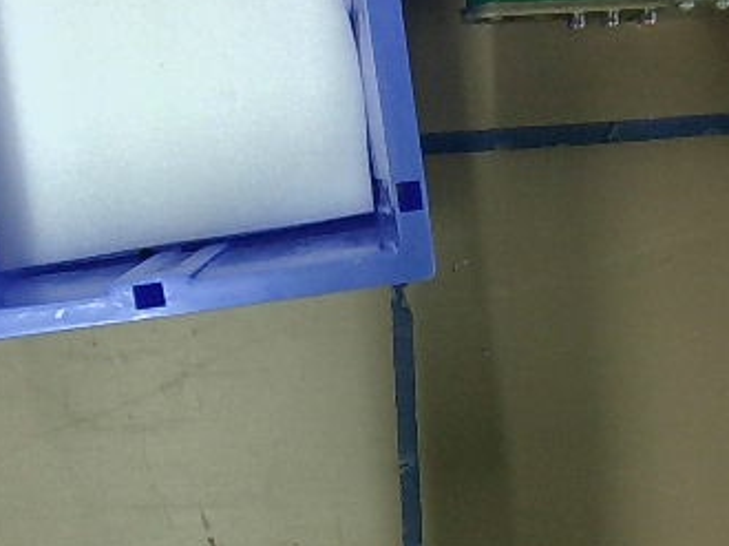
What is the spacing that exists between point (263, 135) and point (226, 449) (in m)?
0.166

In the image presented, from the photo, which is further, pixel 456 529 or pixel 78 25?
pixel 456 529

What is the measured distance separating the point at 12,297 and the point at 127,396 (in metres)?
0.125

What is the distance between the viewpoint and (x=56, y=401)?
0.521 meters

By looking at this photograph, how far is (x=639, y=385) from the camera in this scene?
52.2 centimetres

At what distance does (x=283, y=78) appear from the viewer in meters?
0.463

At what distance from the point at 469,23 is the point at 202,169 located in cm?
14.7

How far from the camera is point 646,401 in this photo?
1.715 feet

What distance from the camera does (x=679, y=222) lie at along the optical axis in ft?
1.681

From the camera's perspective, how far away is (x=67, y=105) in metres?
0.461

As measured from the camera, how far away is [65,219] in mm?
466

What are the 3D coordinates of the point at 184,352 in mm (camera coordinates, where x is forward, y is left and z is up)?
(519, 92, -41)

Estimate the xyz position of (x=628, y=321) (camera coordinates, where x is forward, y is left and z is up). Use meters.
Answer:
(0.518, -0.133, -0.025)

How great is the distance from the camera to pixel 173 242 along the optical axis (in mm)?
469

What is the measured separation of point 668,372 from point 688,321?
1.08 inches

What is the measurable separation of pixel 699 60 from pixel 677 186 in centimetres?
6.0

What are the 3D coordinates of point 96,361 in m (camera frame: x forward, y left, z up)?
(0.519, 0.137, -0.045)

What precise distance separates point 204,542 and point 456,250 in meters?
0.202

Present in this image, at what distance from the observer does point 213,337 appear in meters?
0.518
